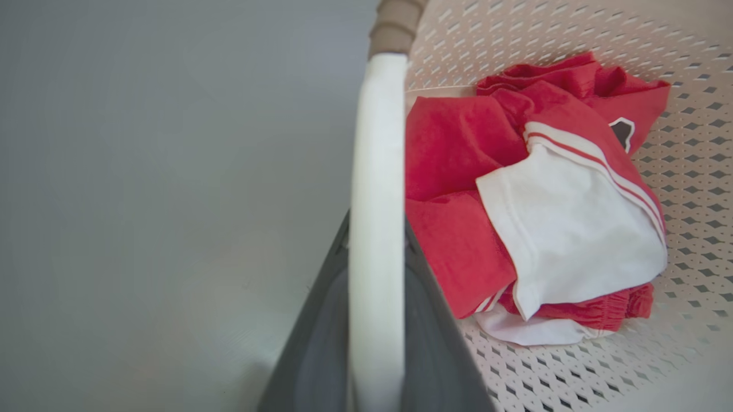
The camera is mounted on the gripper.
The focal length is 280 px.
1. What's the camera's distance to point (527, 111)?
I'd estimate 15.7 cm.
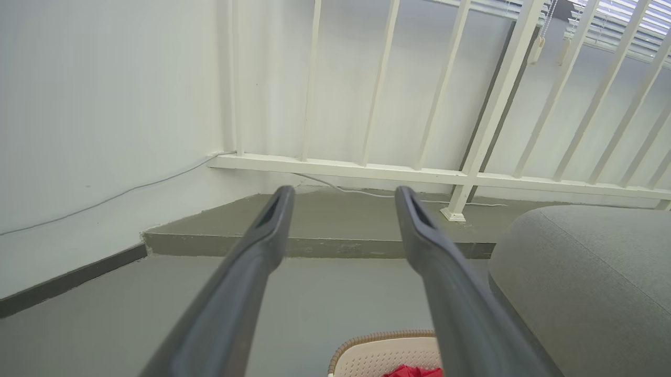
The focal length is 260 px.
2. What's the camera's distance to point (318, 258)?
I'd estimate 79.4 cm.
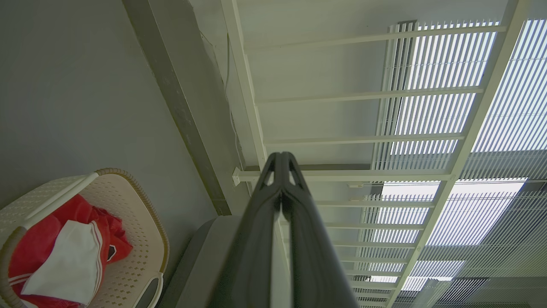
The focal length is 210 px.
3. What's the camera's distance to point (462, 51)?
I'd estimate 76.1 cm.
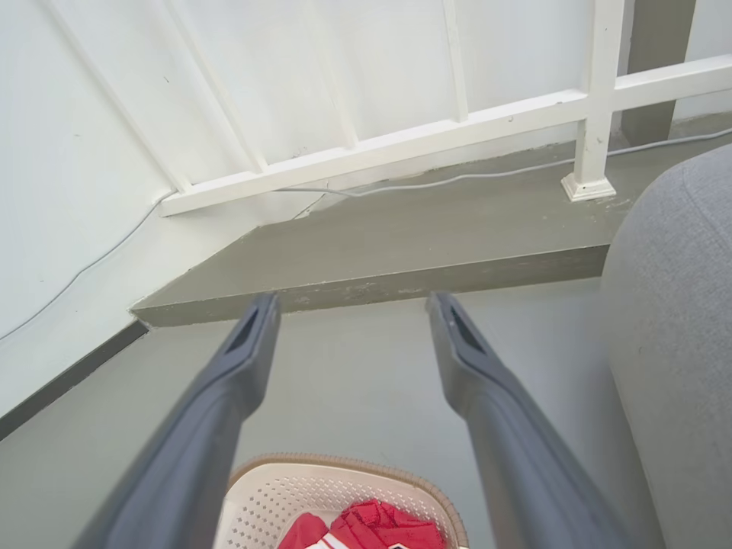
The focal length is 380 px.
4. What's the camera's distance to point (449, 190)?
I'd estimate 82.9 cm.
